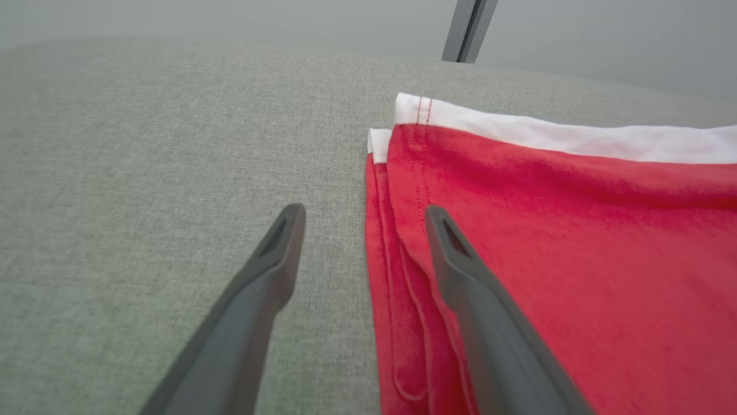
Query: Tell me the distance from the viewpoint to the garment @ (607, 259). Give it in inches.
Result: 5.2 inches
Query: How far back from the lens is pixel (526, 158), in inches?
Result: 6.0 inches
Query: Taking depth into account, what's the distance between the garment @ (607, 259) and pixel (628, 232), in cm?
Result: 2.6 centimeters
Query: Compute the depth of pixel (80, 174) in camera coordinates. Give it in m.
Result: 0.153 meters
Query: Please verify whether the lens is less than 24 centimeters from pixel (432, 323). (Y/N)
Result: Y
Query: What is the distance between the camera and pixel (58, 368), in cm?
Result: 10.0 centimeters
